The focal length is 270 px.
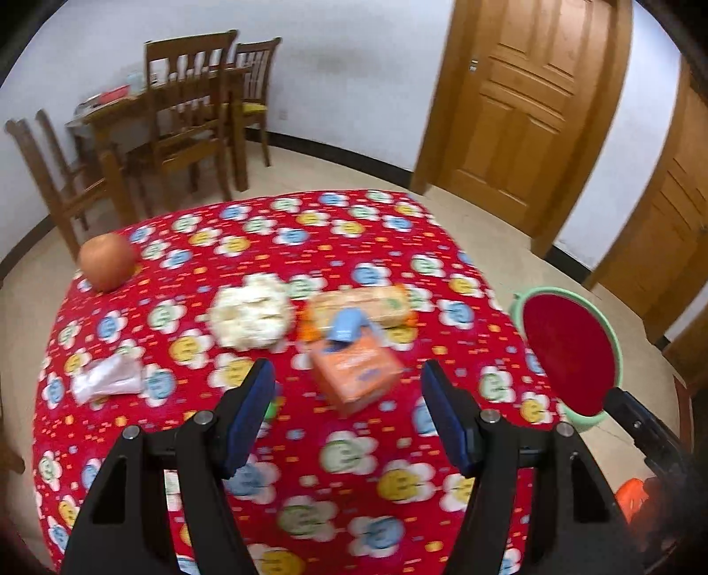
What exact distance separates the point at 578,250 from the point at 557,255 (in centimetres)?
15.3

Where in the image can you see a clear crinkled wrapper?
[106,381]

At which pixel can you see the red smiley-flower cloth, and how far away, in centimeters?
(310, 442), 17.1 centimeters

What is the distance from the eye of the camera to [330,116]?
1.580 meters

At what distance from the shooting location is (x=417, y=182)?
1.591 meters

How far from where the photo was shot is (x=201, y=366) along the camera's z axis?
0.646 feet

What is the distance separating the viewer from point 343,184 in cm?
160.3

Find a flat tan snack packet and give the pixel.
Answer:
(361, 305)

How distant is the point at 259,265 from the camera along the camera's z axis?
0.281 meters

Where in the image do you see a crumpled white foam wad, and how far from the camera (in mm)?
(250, 316), 191 mm

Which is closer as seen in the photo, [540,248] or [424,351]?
[424,351]

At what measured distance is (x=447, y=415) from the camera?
80mm

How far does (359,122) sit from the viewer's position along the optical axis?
1.519m

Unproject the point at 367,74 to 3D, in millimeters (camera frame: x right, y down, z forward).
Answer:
(104, -1330, 1263)

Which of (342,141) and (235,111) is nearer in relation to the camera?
(235,111)

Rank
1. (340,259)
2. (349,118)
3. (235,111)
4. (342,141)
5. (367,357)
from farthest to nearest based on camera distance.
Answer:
(342,141)
(349,118)
(235,111)
(340,259)
(367,357)

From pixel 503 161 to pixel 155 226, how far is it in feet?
5.901

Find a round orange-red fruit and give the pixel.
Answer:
(109, 261)

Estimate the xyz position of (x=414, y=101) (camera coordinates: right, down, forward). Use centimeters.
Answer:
(36.8, -111.0, 126.1)

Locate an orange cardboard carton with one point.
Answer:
[356,369]

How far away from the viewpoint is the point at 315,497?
0.143 m

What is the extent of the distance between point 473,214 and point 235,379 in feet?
5.731

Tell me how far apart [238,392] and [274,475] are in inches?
4.39
